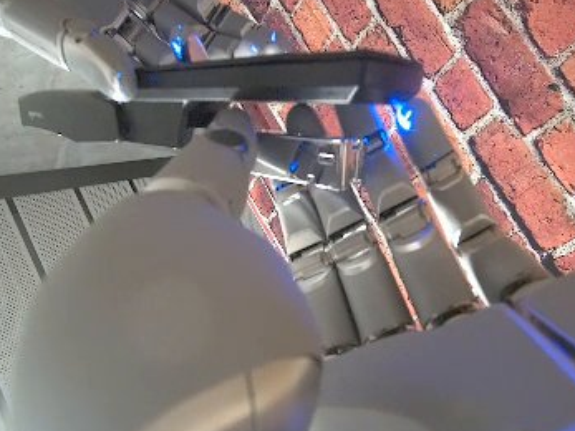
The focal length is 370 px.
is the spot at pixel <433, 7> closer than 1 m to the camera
yes

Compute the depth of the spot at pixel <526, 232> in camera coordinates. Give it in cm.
50.8

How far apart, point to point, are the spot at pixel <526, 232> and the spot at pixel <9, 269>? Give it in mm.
1352

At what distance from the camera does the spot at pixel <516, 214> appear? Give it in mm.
514

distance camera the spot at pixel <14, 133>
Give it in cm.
119.7

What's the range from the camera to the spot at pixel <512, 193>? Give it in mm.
513

